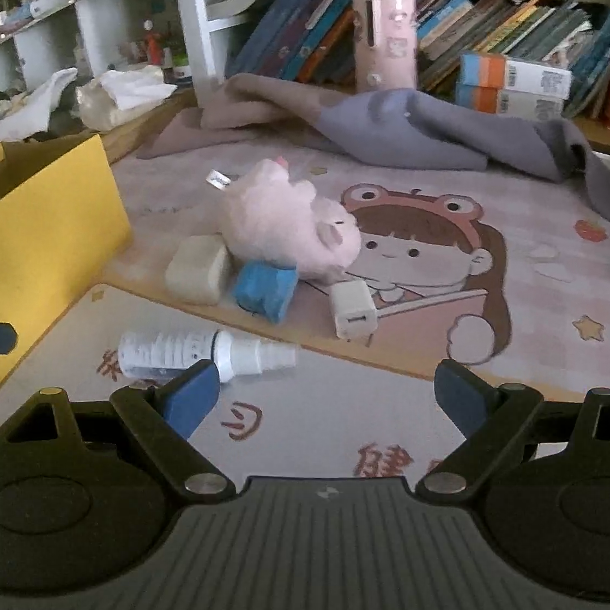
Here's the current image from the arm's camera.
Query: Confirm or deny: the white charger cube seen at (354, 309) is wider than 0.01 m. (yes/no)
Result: Yes.
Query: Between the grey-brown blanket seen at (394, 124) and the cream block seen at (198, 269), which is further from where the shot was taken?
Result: The grey-brown blanket.
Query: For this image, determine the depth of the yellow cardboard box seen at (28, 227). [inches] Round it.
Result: 10 in.
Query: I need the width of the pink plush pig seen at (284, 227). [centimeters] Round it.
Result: 7 cm.
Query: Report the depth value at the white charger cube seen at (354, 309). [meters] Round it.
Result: 0.26 m.
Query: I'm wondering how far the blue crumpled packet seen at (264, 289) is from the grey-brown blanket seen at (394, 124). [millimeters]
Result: 265 mm.
